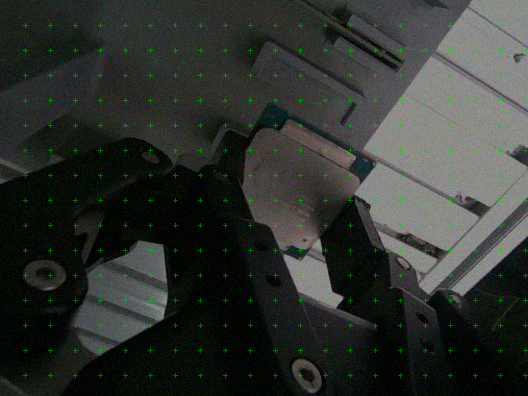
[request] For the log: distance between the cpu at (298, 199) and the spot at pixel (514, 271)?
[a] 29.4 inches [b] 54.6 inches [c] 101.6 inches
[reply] b
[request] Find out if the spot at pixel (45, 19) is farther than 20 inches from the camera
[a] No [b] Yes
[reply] a
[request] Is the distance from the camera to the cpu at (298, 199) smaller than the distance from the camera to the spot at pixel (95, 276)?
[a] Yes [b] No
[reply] a
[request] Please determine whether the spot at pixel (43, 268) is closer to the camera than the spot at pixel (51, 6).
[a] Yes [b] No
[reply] a
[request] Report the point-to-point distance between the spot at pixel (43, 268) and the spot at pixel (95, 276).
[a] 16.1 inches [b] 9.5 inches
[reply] b
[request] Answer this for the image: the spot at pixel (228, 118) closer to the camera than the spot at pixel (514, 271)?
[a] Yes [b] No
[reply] a
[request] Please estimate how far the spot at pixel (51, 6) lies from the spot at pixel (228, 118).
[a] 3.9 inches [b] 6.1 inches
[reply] a
